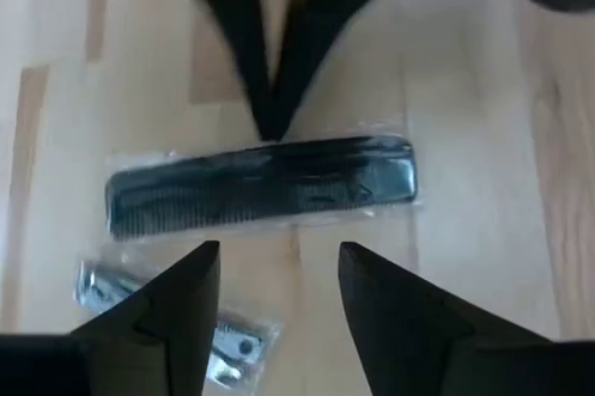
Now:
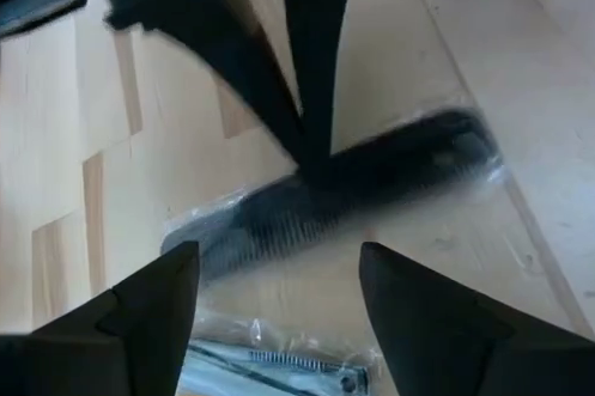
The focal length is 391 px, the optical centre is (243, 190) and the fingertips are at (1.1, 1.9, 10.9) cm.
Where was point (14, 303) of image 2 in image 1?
out of view
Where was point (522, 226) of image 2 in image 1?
[407, 257]
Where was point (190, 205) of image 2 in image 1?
[140, 150]
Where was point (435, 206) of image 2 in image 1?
[352, 218]
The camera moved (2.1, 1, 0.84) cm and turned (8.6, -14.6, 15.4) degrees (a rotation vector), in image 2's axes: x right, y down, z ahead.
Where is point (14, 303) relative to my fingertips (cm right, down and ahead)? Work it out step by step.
In image 1: out of view, so can't triangulate
Depth: about 20.6 cm
Right of the camera = (x - centre x) * depth / focal length = (14 - 243) * 20.6 / 391 = -12.1 cm
Down from the camera = (y - centre y) * depth / focal length = (303 - 190) * 20.6 / 391 = 6.0 cm
From the fingertips = (right, down, depth) - fingertips = (-12.1, 6.0, 20.6) - (1.1, 1.9, 10.9) = (-13.2, 4.1, 9.7) cm
Would closing now pinch that exact spot? no
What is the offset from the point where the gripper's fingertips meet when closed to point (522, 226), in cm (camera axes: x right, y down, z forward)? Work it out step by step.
In image 1: (407, 257)
Lens distortion: small
With the camera's turn undone = (407, 257) rotated by (-8.6, 14.6, -15.4) degrees = (573, 264)
Parallax in x = 573 - 522 = 51 px
Pixels from centre = 573 - 243 = 330 px
Depth = (focal length * move right - pixels from centre * move ahead) / parallax = (391 * 2.1 - 330 * 0.84) / 51 = (821.1 - 277.2) / 51 = 543.9 / 51 = 10.7 cm
Right of the camera = (x - centre x) * depth / focal length = (522 - 243) * 10.7 / 391 = 7.6 cm
Down from the camera = (y - centre y) * depth / focal length = (226 - 190) * 10.7 / 391 = 1.0 cm
From the fingertips = (right, down, depth) - fingertips = (7.6, 1.0, 10.7) - (1.1, 1.9, 10.9) = (6.5, -0.9, -0.2) cm
Would closing now pinch that exact spot? no
